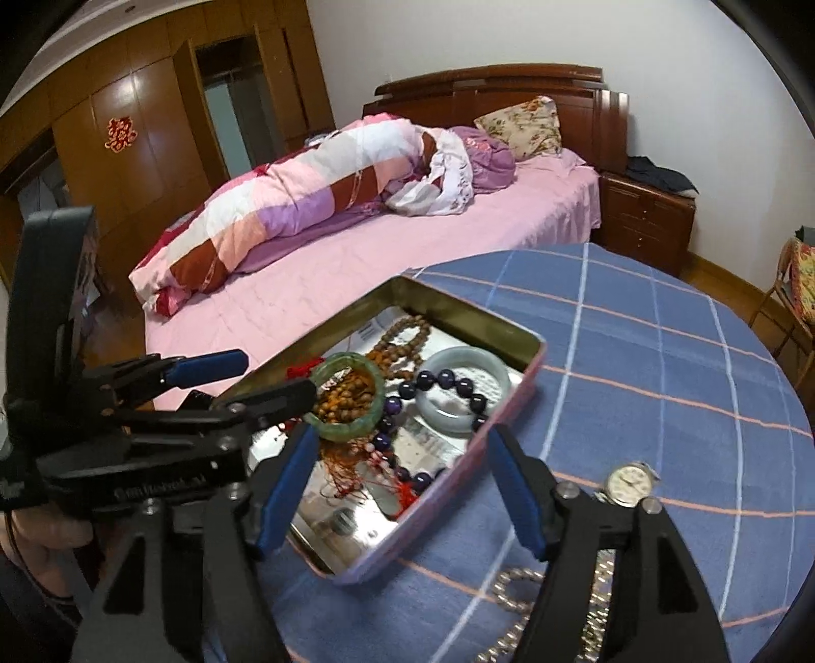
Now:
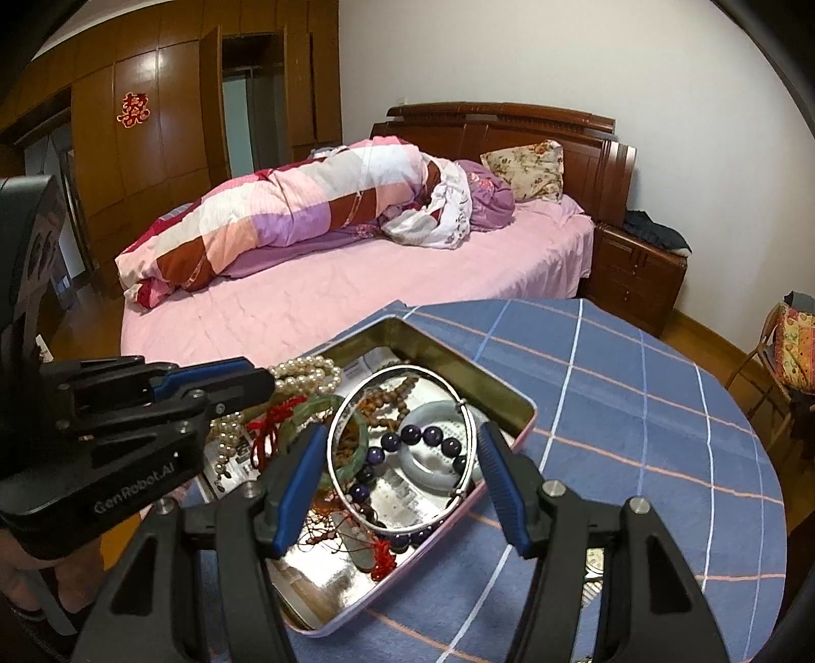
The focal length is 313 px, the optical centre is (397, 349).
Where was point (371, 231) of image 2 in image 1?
[376, 208]
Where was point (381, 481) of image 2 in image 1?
[402, 429]
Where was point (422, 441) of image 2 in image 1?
[436, 386]
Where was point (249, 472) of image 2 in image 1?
[278, 437]
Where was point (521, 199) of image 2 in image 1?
[521, 157]
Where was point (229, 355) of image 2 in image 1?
[253, 344]
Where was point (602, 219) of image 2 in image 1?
[605, 168]
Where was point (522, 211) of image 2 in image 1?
[524, 169]
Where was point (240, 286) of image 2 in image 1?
[255, 280]
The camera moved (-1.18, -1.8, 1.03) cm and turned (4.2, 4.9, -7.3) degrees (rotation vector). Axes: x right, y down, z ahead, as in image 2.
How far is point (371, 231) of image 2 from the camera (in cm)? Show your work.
Same point in image 1: (376, 208)
Lens distortion: too large to triangulate
Depth by eye ~ 96.7 cm
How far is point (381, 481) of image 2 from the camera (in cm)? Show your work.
Same point in image 1: (402, 429)
Lens distortion: too large to triangulate
Depth by eye ~ 19.8 cm
